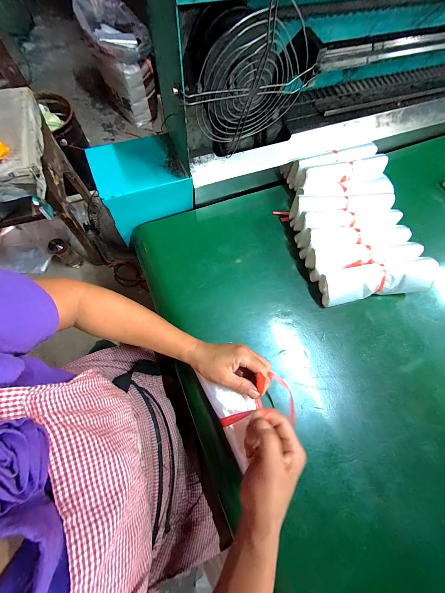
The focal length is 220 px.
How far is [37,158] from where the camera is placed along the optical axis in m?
0.646

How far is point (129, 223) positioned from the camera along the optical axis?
463 mm

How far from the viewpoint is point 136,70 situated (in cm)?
123.7

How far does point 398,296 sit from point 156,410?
1.721 feet

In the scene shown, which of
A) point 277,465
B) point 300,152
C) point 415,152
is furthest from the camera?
point 415,152

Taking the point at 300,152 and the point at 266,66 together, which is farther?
the point at 300,152

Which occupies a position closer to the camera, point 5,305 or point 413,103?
point 5,305

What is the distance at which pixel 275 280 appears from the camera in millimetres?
455

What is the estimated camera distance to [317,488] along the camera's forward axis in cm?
34.2

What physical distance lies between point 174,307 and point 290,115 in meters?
0.459

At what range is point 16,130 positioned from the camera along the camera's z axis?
67.7 centimetres

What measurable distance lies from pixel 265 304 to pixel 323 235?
0.173 meters

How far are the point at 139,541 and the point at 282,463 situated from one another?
0.164 m

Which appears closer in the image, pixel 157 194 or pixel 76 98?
pixel 157 194

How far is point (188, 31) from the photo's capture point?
0.300 meters

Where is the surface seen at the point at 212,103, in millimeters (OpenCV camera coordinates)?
(-14, -273, 319)

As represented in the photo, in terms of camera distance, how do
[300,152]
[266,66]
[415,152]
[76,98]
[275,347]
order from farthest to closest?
[76,98] > [415,152] > [300,152] > [275,347] > [266,66]

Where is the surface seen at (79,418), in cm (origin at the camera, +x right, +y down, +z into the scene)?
(-13.9, 11.9, 21.9)

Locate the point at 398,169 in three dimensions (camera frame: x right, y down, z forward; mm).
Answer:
(472, -341, 603)

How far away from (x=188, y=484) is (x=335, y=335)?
388mm

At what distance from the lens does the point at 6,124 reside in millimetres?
684

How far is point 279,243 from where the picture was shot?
483 mm

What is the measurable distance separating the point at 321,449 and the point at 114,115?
1.946 metres
